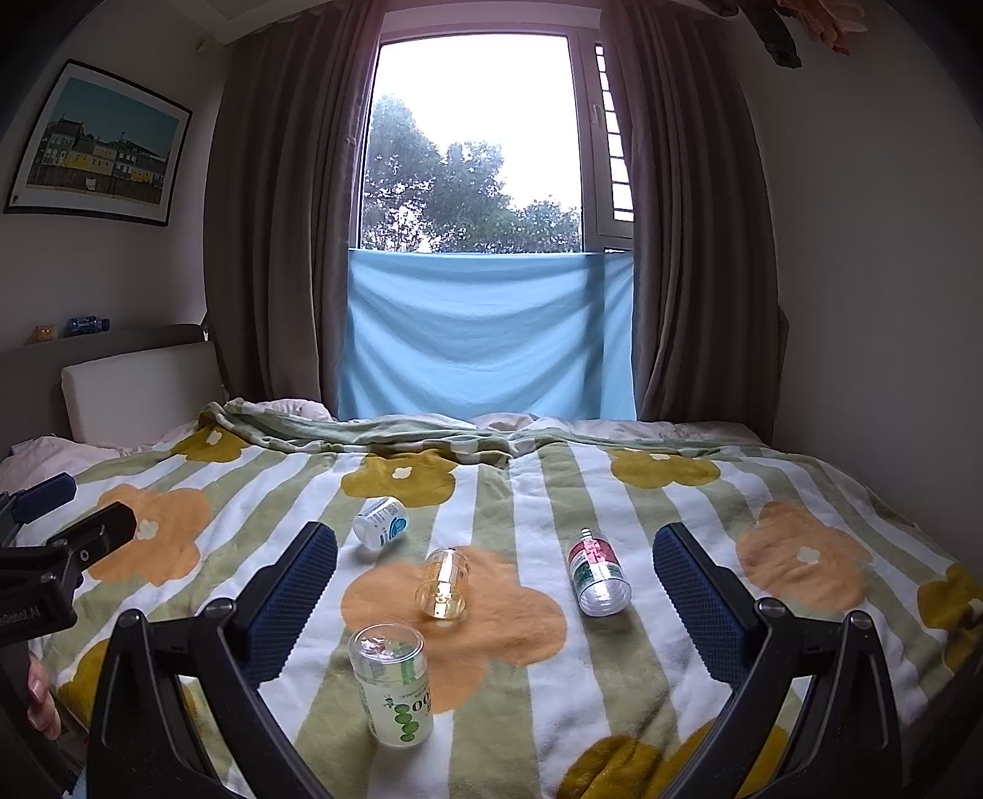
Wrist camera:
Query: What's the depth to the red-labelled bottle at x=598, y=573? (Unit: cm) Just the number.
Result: 41.2
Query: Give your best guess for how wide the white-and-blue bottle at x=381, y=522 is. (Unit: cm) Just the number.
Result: 6.3
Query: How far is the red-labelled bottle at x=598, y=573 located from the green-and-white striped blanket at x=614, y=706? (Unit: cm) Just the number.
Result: 17.0
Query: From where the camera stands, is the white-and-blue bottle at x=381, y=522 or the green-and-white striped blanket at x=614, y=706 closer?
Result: green-and-white striped blanket
